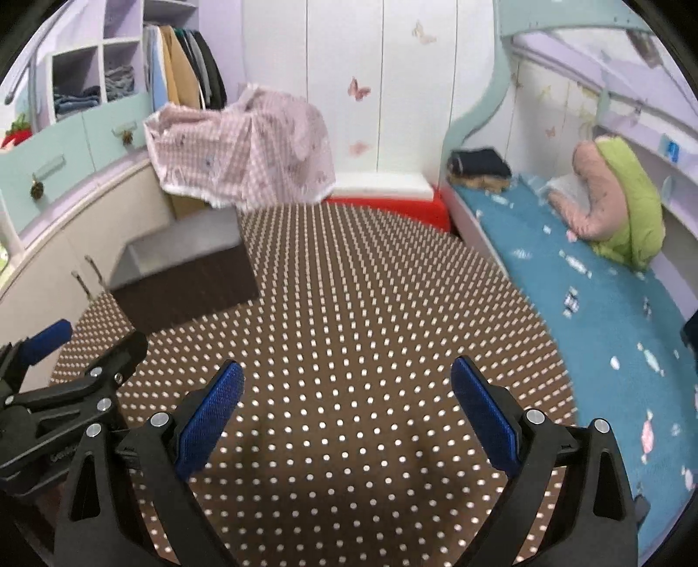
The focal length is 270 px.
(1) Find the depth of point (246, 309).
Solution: 24.8 centimetres.
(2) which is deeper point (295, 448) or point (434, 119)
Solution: Point (434, 119).
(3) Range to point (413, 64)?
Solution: 102.1 centimetres.
